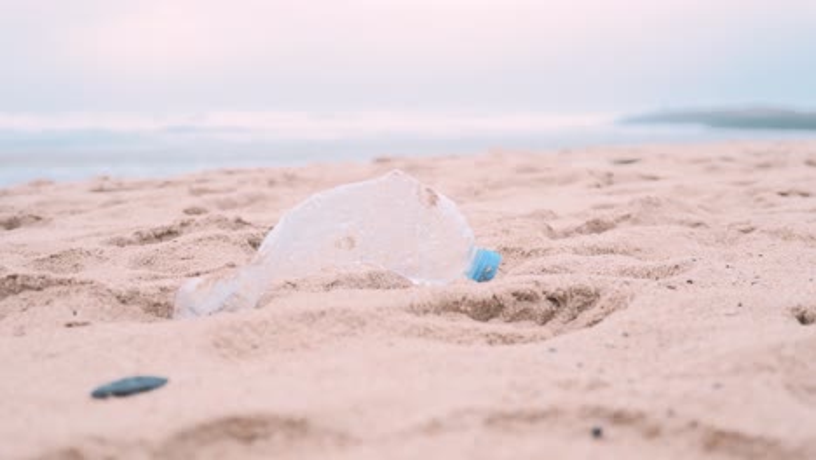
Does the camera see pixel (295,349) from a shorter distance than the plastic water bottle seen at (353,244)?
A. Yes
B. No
A
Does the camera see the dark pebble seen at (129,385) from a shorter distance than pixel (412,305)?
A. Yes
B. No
A
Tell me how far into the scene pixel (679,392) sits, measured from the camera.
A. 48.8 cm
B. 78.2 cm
B
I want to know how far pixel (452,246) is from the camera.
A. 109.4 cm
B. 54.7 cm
A
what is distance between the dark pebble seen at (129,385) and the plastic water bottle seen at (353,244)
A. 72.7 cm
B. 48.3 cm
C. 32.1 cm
C
